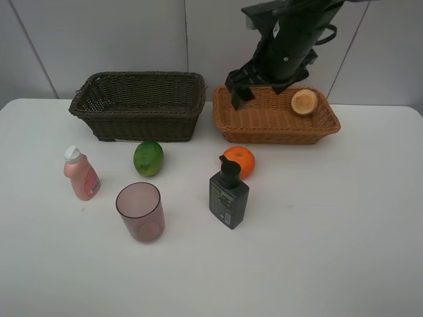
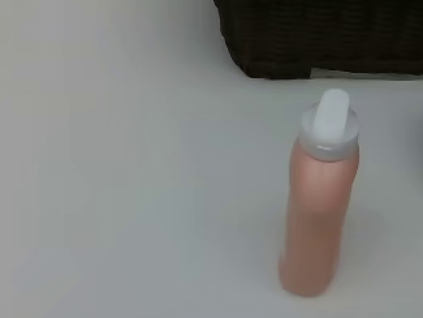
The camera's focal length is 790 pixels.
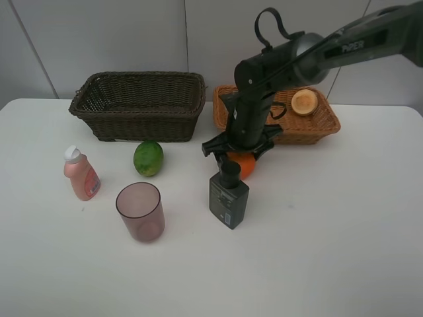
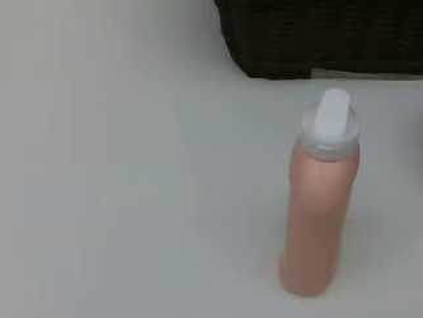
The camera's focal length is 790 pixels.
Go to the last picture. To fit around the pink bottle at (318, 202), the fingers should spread 1.1 inches.
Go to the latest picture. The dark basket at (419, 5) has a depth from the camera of 18.9 inches.
